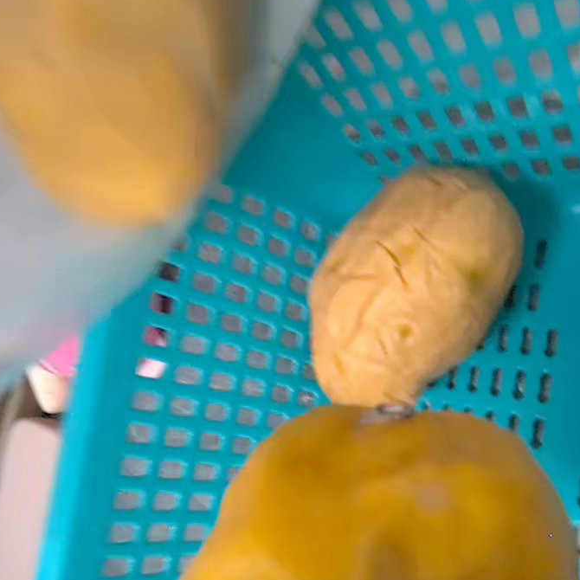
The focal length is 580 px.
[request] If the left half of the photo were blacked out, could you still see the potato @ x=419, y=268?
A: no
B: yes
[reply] B
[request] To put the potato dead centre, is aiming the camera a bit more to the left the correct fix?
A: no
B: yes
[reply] A
